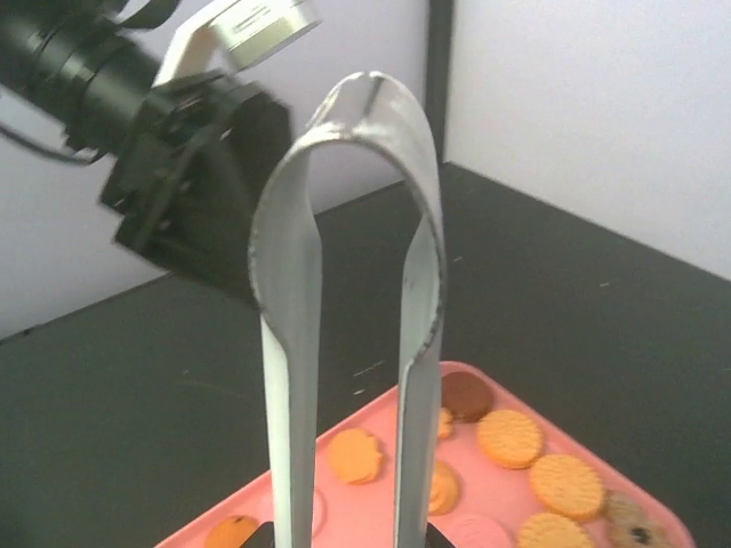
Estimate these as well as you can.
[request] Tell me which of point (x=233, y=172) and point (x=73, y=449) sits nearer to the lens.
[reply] Point (x=233, y=172), I think.
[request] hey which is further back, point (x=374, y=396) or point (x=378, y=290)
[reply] Point (x=378, y=290) is further away.
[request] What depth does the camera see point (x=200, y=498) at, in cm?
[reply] Roughly 35.0 centimetres from the viewpoint.
